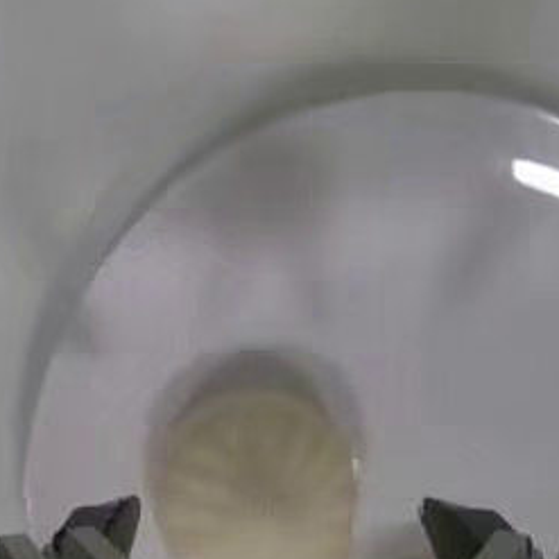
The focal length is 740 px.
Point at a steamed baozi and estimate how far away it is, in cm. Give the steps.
Pixel: (259, 474)
Edges: (152, 485), (356, 485)
Size in pixels = 356 - 152 = 204 px
Physical size ≈ 8.1 cm
Distance = focal length · physical size / size in pixels = 740 · 8.1 / 204 = 29.4 cm
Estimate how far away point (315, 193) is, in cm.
29.2
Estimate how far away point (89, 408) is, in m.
0.288
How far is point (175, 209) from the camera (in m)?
0.280
